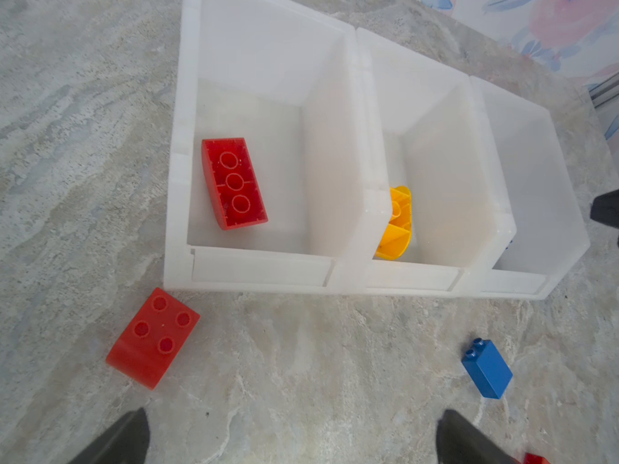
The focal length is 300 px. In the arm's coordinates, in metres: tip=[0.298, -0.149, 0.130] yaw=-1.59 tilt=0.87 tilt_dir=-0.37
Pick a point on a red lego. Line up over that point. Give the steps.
Red lego: pixel (147, 346)
Where the gripper would land: (220, 396)
Gap right in the image ≈ -0.047 m
Gap up in the image ≈ 0.027 m
Image right, in the arm's axes = (cos(yaw), sin(yaw)) = (cos(-1.59), sin(-1.59)) = (-0.019, -1.000)
Image up, in the arm's axes = (-sin(yaw), cos(yaw)) = (1.000, -0.019)
Move = gap right × image right + gap up × image up = -0.047 × (-0.019, -1.000) + 0.027 × (1.000, -0.019) = (0.028, 0.046) m
Goal = tip + move = (0.298, -0.149) + (0.028, 0.046) = (0.326, -0.103) m
Distance to move = √(0.028² + 0.046²) = 0.054 m
Lined up before moving (within 0.02 m)? 0.054 ≥ 0.02, so no
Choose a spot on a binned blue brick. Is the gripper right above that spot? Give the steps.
Binned blue brick: pixel (485, 365)
Where the gripper would land: (220, 396)
Gap right in the image ≈ 0.236 m
Gap up in the image ≈ 0.015 m
Image right, in the arm's axes = (cos(yaw), sin(yaw)) = (cos(-1.59), sin(-1.59)) = (-0.019, -1.000)
Image up, in the arm's axes = (-sin(yaw), cos(yaw)) = (1.000, -0.019)
Move = gap right × image right + gap up × image up = 0.236 × (-0.019, -1.000) + 0.015 × (1.000, -0.019) = (0.011, -0.236) m
Goal = tip + move = (0.298, -0.149) + (0.011, -0.236) = (0.309, -0.385) m
Distance to move = √(0.011² + (-0.236)²) = 0.236 m
Lined up (within 0.02 m)? 0.236 ≥ 0.02, so no
